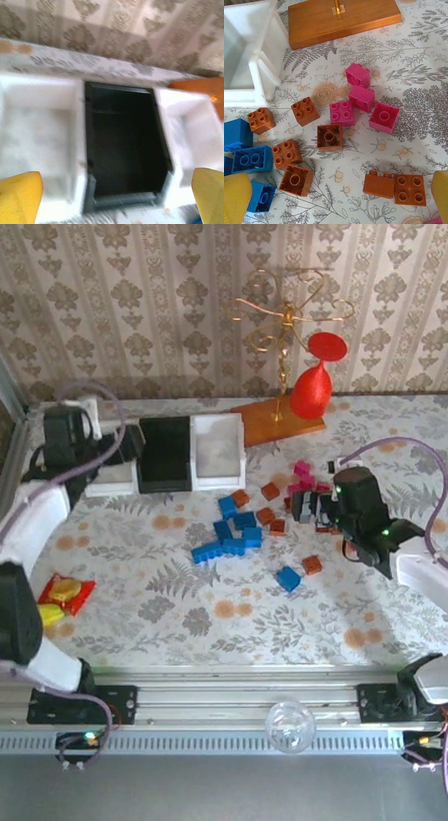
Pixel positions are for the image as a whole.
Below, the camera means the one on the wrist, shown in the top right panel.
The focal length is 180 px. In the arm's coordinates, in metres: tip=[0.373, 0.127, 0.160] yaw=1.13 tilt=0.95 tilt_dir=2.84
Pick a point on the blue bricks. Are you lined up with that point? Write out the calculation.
Blue bricks: at (252, 158)
Spot straight below the gripper: (364, 198)
Offset right in the picture ≈ -0.146 m
Offset up in the picture ≈ 0.050 m
Picture right, in the arm's axes = (cos(yaw), sin(yaw)) = (cos(1.13), sin(1.13)) = (0.427, 0.904)
Picture up, in the arm's axes = (-sin(yaw), cos(yaw)) = (-0.904, 0.427)
Move = offset right * picture right + offset up * picture up = -0.146 * (0.427, 0.904) + 0.050 * (-0.904, 0.427) = (-0.108, -0.111) m
New position = tip + move = (0.373, 0.127) + (-0.108, -0.111) = (0.265, 0.016) m
Distance to move = sqrt((-0.108)^2 + (-0.111)^2) = 0.155 m
Lined up (within 0.02 m)? 0.155 >= 0.02, so no
